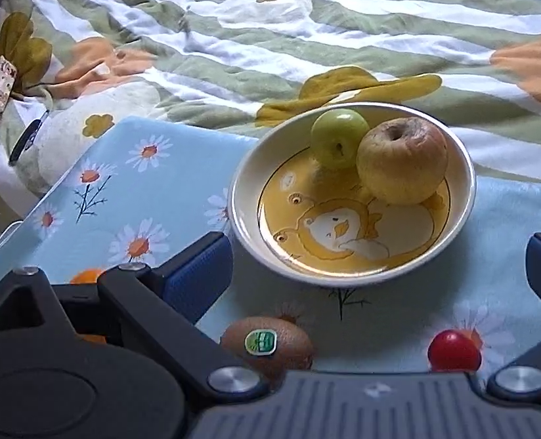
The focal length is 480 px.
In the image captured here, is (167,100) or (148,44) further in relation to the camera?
(148,44)

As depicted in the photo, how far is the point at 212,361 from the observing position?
0.071m

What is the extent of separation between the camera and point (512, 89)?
27.86 inches

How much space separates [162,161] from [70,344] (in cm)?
46.2

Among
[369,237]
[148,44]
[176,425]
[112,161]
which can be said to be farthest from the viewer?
[148,44]

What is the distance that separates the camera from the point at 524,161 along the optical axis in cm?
63.2

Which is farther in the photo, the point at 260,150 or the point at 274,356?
the point at 260,150

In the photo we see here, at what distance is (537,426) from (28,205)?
982 millimetres

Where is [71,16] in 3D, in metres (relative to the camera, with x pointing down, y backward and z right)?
(-0.501, -1.150, -0.553)

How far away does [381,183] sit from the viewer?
1.202ft

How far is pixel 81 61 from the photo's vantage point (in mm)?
1078

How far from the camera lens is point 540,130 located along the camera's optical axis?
0.658m

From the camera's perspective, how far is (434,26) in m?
0.902

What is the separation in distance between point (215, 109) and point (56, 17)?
628 mm

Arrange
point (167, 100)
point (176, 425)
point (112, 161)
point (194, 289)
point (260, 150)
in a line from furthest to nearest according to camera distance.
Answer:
point (167, 100) > point (112, 161) > point (260, 150) > point (194, 289) > point (176, 425)

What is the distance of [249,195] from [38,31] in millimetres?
996

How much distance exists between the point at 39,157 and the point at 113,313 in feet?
3.014

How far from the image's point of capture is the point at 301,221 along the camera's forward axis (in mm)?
414

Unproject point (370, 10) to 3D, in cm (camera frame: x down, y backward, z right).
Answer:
(-46.0, -99.1, 21.3)

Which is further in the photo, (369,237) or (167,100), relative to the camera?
(167,100)

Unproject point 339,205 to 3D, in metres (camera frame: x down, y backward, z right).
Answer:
(-0.012, -0.415, 0.058)

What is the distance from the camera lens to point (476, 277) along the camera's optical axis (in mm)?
345

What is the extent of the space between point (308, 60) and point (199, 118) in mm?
253
